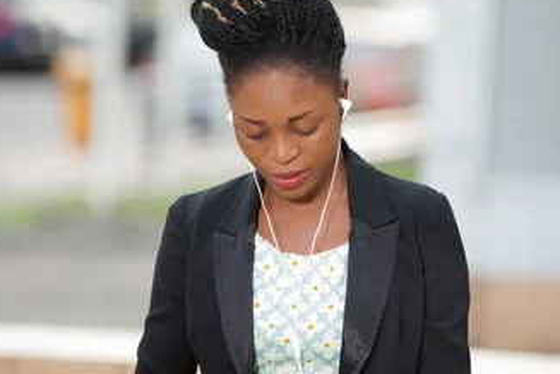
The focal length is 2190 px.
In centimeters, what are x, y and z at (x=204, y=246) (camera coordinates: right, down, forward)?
(-14, 11, 395)

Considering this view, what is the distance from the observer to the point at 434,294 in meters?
3.88

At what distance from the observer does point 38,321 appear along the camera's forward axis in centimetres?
1242

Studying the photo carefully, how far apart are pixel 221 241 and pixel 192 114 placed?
19.4 metres

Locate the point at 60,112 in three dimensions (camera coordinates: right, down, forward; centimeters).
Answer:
(-305, -104, 3049)

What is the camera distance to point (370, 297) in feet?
12.6

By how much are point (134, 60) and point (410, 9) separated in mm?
7699

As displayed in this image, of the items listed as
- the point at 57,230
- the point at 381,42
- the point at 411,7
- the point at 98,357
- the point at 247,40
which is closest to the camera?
the point at 247,40

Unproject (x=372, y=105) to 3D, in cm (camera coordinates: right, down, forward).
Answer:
(113, -100, 2688)

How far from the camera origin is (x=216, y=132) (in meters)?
21.9

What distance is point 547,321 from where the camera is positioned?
32.2 ft

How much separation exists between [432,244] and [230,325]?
387mm

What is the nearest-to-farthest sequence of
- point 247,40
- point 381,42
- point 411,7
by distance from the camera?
point 247,40 → point 381,42 → point 411,7

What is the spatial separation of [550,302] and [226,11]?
20.5 ft

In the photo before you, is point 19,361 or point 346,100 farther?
point 19,361

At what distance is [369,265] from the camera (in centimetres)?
387

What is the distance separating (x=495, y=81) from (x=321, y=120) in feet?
21.0

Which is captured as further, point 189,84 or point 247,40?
point 189,84

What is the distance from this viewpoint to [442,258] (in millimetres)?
3894

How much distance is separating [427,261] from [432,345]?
0.15 m

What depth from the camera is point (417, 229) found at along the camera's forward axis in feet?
12.8

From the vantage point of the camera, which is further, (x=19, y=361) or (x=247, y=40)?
(x=19, y=361)

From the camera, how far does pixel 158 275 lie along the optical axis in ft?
13.1
